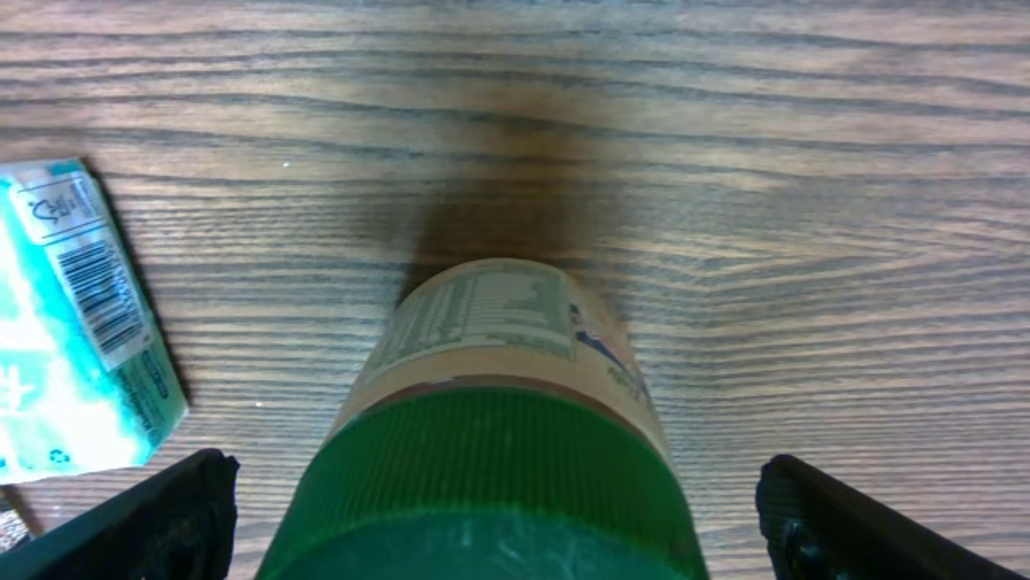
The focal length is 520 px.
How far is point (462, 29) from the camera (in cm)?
11.5
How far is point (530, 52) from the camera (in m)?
0.116
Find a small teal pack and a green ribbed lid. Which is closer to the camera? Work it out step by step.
Small teal pack: pixel (90, 393), depth ≈ 12.3 cm
Green ribbed lid: pixel (485, 482), depth ≈ 6.0 cm
Compare the depths: 6.0 < 12.3
Closer to the camera: green ribbed lid
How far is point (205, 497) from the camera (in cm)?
8.6
